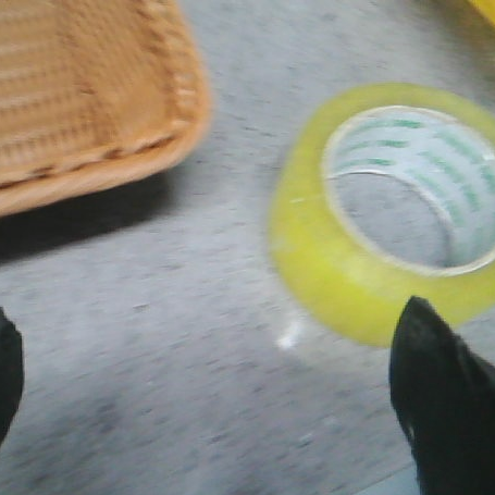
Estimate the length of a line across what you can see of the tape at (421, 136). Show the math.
Physical size ≈ 10.6 cm
Edges: (340, 96), (463, 320)
Size in the image = √((463 − 340)² + (320 − 96)²) = 256 px
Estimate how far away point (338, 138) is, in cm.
22.5
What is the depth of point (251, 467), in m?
0.206
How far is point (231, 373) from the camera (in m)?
0.221
